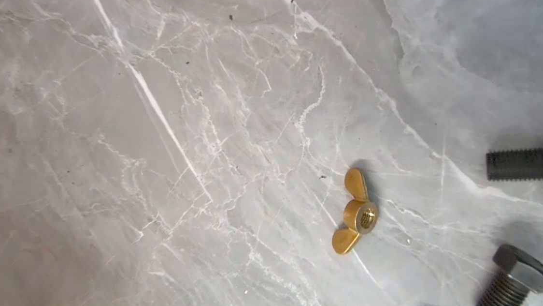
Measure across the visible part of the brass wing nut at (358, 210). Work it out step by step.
Physical span ≈ 3.9 cm
Edge pixels: (351, 249), (365, 180)
Span in the image = sqrt((365 - 351)^2 + (249 - 180)^2) = 70 px
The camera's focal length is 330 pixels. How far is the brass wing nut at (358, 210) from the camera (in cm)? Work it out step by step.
Depth = focal length * physical span / span in the image = 330 * 3.9 / 70 = 18.4 cm
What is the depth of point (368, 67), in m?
0.205
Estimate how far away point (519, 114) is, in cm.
17.6
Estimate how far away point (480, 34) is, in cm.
18.4
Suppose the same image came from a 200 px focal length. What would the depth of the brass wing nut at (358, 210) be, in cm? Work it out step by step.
Depth = focal length * physical span / span in the image = 200 * 3.9 / 70 = 11.1 cm
